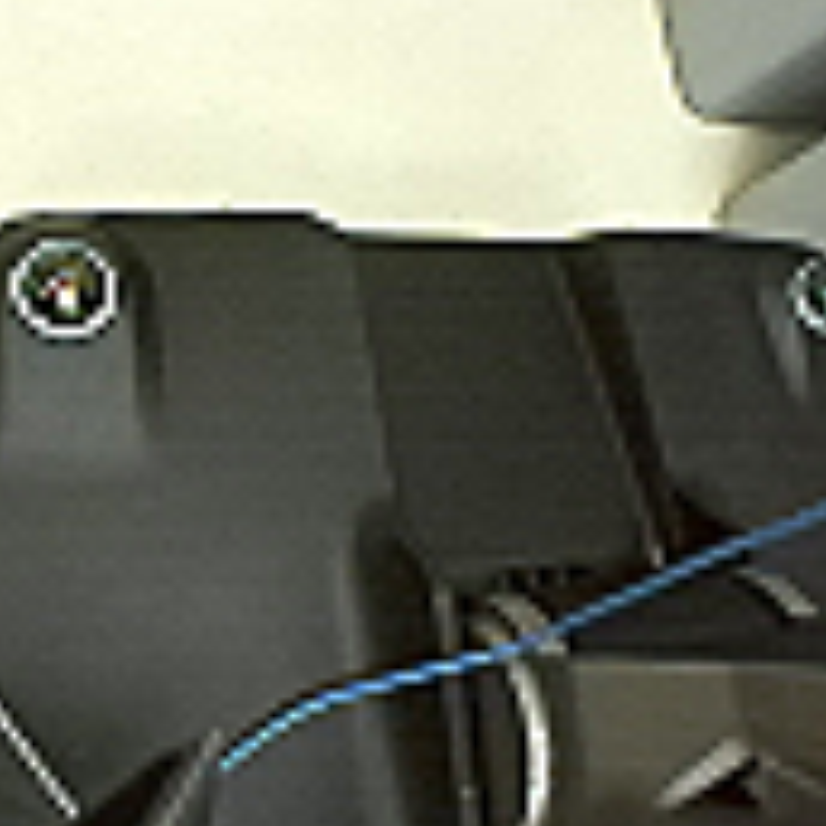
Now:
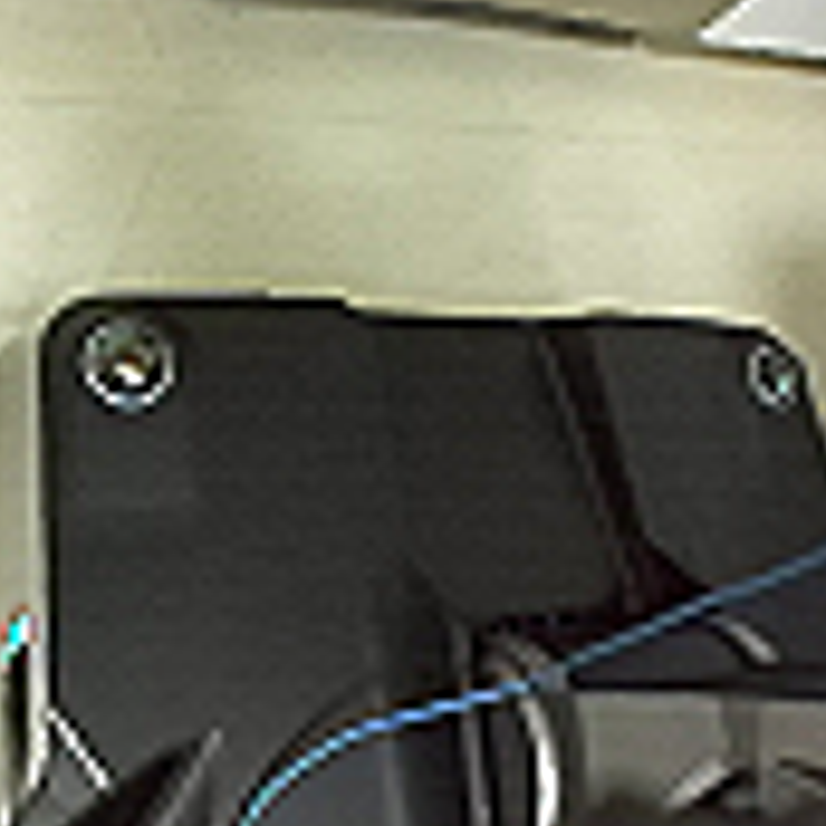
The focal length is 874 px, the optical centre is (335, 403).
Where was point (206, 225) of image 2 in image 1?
[189, 148]
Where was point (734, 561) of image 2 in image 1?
[769, 501]
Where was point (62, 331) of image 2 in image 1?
out of view
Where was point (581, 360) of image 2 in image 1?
[598, 285]
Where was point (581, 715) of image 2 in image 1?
[576, 686]
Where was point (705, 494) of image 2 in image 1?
[739, 431]
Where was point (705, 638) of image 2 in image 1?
[729, 590]
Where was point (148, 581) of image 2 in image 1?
[86, 534]
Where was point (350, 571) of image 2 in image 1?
[321, 521]
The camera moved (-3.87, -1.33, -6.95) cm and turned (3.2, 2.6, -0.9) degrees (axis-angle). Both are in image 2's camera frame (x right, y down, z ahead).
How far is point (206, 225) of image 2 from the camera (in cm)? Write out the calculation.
Match in image 1: (189, 148)
Lens distortion: small
Corrected for the turn = (189, 148) rotated by (-3.2, -2.6, 0.9) degrees = (154, 196)
Shift in x = 154 − 206 = -52 px
Pixels from centre = 154 − 335 = -181 px
Depth = (focal length × move right − pixels from centre × move ahead) ÷ shift = (874 × (-3.87) − (-181) × (-6.95)) ÷ (-52) = (-3382.38 − 1257.95) ÷ (-52) = -4640.33 ÷ (-52) = 89.2 cm
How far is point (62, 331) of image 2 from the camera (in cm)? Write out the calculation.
Match in image 1: out of view, so can't triangulate
Depth ≈ 51.7 cm
